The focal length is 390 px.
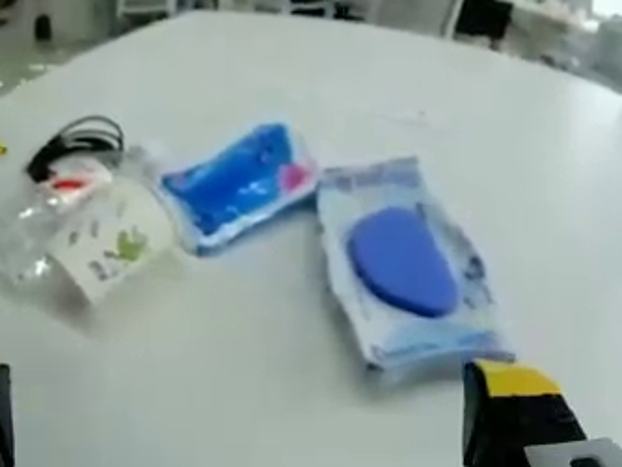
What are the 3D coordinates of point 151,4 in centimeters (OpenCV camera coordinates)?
(-114.7, -174.0, 244.5)

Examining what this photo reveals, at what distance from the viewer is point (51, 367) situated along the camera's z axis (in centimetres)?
19.8

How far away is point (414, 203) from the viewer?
0.342 metres

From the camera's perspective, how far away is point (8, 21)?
3277 mm

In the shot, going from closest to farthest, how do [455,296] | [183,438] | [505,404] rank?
[505,404] → [183,438] → [455,296]

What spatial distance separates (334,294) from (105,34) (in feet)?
11.376

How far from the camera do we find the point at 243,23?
905mm

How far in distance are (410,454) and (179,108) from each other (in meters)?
0.470

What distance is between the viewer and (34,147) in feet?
1.274

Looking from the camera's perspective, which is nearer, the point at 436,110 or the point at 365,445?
the point at 365,445

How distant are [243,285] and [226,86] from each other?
1.249 ft

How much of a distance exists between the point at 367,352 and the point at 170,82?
0.520 metres

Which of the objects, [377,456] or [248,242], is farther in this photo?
[248,242]

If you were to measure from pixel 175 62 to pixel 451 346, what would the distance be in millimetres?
648

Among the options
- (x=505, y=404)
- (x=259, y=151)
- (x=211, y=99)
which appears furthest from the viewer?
(x=211, y=99)

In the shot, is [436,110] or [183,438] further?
[436,110]

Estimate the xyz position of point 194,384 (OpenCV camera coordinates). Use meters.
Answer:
(-0.064, 0.089, 0.210)

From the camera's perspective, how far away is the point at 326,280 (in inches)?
11.12

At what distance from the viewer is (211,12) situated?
103.1 centimetres

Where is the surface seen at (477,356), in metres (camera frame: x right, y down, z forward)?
(0.104, 0.075, 0.219)

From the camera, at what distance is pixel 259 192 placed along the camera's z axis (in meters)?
0.331

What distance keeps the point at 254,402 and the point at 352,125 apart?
0.357 meters

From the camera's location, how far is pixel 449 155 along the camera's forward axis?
436 millimetres
